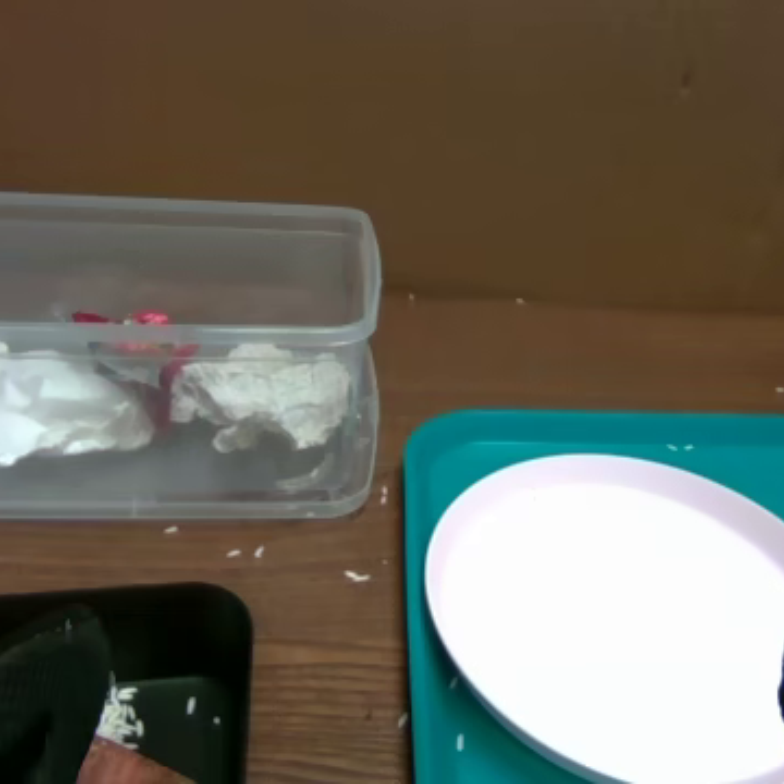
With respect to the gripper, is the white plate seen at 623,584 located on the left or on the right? right
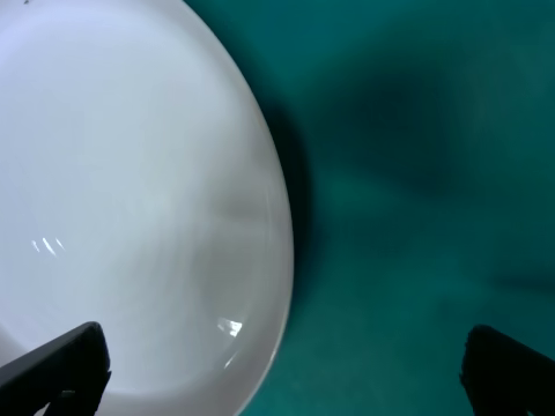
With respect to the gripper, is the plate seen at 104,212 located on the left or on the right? left
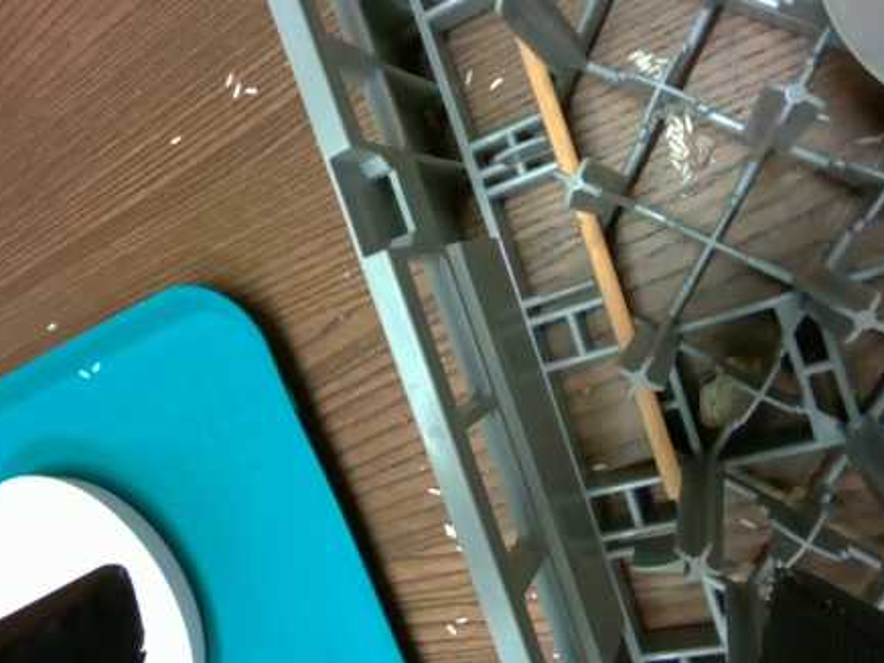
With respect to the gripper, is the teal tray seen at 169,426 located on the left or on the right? left
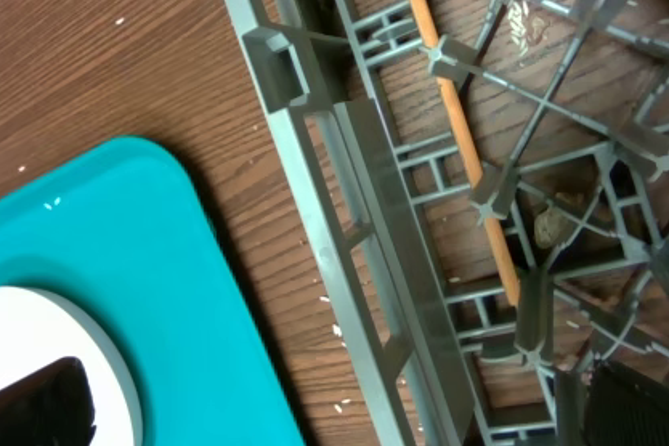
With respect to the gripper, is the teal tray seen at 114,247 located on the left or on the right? left
